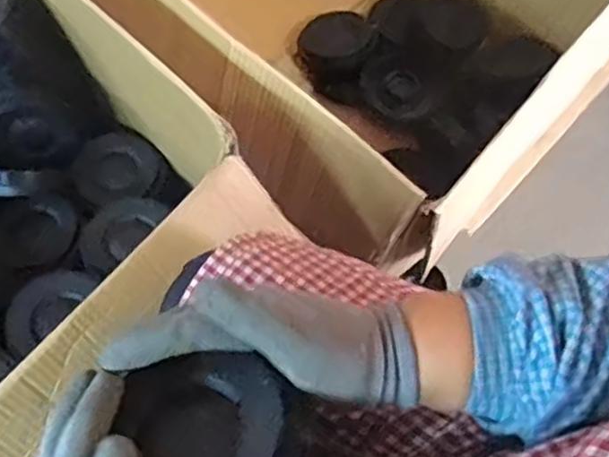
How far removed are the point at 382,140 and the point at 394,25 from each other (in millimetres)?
208

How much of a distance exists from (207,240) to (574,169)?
1.065 metres

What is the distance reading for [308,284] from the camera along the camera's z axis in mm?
470

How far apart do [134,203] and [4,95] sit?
0.201 meters

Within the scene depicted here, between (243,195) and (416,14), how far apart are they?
599mm

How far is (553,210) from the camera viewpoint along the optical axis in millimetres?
1446

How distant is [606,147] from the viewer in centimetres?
149.1

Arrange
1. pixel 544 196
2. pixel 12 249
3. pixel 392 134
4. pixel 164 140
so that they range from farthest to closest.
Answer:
pixel 544 196 > pixel 392 134 > pixel 164 140 > pixel 12 249

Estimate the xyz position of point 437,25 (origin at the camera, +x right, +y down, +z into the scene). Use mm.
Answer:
(207, -317, 1114)

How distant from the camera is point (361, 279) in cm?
48.7

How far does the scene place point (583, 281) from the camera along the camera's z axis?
0.367 metres

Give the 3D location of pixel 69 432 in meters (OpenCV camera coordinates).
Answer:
(-0.118, 0.103, 0.329)

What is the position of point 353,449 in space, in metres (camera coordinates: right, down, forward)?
(0.031, 0.140, 0.422)

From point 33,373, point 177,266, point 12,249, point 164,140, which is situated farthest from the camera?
point 164,140

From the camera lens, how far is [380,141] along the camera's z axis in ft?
3.366

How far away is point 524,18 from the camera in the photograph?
43.15 inches

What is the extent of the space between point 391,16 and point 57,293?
688 millimetres

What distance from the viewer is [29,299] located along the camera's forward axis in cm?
71.5

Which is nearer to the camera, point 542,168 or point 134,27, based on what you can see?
point 134,27

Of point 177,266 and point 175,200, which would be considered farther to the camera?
point 175,200

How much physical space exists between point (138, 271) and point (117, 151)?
0.326m

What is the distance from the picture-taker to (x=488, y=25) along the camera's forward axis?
3.662 feet

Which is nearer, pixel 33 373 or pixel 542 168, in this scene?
pixel 33 373
